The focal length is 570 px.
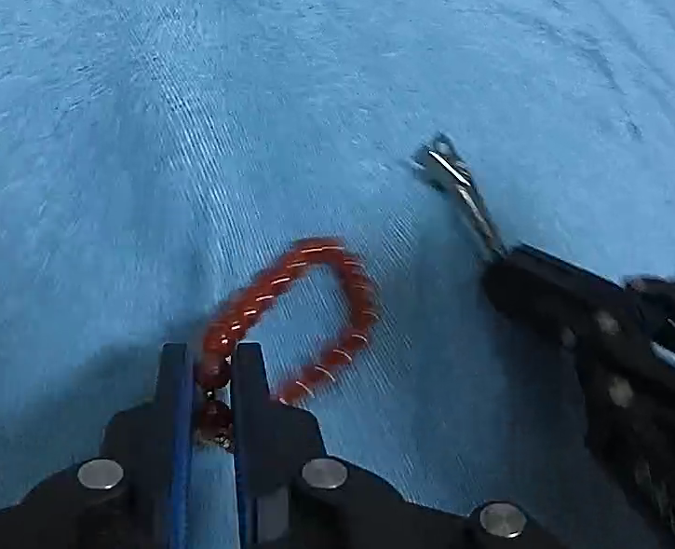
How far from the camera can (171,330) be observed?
0.452 feet

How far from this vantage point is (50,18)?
158 mm

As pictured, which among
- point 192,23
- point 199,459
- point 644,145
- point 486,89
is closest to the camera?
point 199,459

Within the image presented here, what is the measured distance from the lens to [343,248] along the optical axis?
0.16m

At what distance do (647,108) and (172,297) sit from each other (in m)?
0.25

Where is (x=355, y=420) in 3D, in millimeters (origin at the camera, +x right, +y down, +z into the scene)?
(6, 38, 148)

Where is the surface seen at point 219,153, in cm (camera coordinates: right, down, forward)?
(-3.4, -3.5, 16.1)

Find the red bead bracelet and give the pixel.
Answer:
(317, 326)

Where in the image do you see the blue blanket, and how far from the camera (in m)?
[33,112], 0.144 m

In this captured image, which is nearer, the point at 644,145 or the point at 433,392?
the point at 433,392

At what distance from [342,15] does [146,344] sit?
145 mm

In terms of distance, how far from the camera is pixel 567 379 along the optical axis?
0.18 meters

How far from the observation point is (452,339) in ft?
0.56

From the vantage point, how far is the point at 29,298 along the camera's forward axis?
127mm

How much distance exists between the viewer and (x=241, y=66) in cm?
17.6

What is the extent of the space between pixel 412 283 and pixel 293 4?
113mm

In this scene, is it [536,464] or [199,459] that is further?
[536,464]

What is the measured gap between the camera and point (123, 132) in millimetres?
152

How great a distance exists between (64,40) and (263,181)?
8.0 cm
